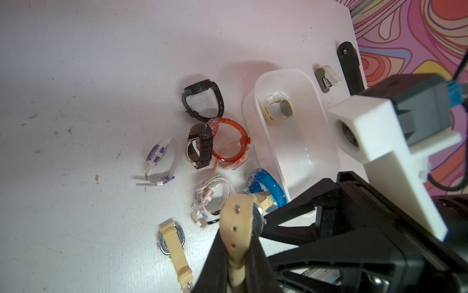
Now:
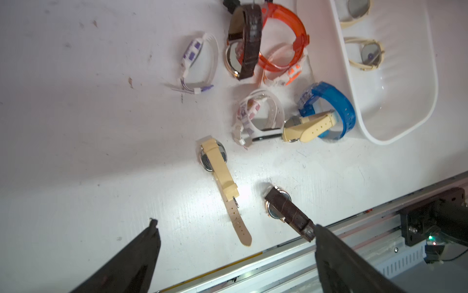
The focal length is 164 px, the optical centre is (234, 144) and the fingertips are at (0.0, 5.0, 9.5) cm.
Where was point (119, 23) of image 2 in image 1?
[93, 129]
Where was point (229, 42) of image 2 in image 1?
[190, 140]
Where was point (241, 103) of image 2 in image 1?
[198, 191]
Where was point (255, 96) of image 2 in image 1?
[209, 184]
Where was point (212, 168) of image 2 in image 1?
[170, 253]
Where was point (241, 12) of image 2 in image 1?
[196, 129]
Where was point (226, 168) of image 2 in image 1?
[182, 252]
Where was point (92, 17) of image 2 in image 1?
[68, 126]
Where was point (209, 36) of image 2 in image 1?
[172, 140]
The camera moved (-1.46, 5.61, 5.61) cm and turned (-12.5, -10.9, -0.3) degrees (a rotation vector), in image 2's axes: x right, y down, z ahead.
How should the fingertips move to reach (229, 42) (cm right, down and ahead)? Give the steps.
Match in image 1: (190, 140)
Lens distortion: small, but non-square pixels can throw off triangulation
Estimated depth ≈ 20.5 cm
Right of the camera ≈ -0.6 cm
Down from the camera ≈ -11.9 cm
From the fingertips = (right, down, depth) - fingertips = (-0.6, -11.9, 20.5) - (0.0, 5.0, 9.5) = (-0.6, -16.9, 11.0) cm
Between the fingers? no
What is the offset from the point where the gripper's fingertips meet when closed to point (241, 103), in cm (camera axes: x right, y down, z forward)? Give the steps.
Match in image 1: (198, 191)
Lens distortion: small, but non-square pixels can throw off triangulation
Estimated depth ≈ 19.7 cm
Right of the camera ≈ 0.9 cm
Down from the camera ≈ -4.6 cm
From the fingertips = (right, down, depth) - fingertips = (0.9, -4.6, 19.7) - (0.0, 5.0, 9.5) = (0.9, -9.6, 10.2) cm
Between the fingers? no
